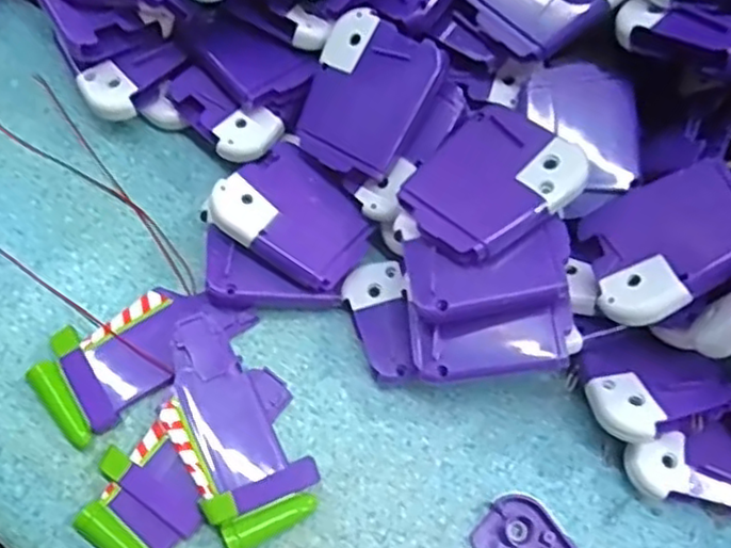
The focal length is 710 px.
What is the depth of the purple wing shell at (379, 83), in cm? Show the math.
Endpoints: (395, 26), (323, 165)
Physical span: about 6.4 cm
Apparent span = sqrt((395 - 323)^2 + (165 - 26)^2) = 157 px
Depth = focal length * physical span / apparent span = 710 * 6.4 / 157 = 28.9 cm
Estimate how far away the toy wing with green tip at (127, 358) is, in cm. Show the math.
Endpoints: (69, 442), (249, 312)
Physical span: about 9.1 cm
Apparent span = sqrt((249 - 69)^2 + (442 - 312)^2) = 222 px
Depth = focal length * physical span / apparent span = 710 * 9.1 / 222 = 29.1 cm
